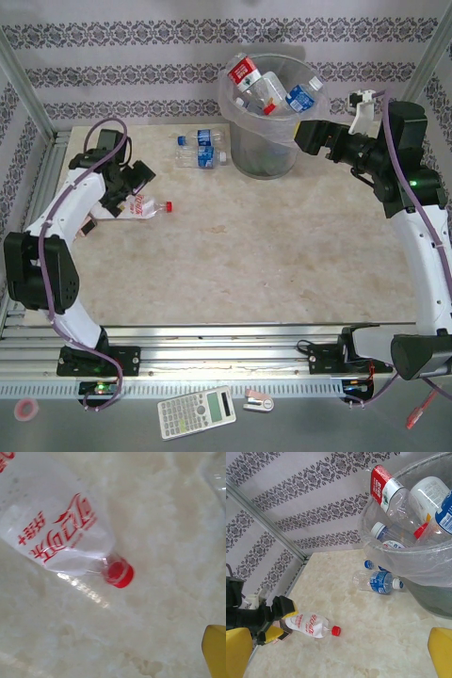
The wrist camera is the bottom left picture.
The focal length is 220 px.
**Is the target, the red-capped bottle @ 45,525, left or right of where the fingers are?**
Left.

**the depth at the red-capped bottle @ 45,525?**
Approx. 16.6 cm.

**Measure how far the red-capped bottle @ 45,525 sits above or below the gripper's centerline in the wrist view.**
1.9 cm up.

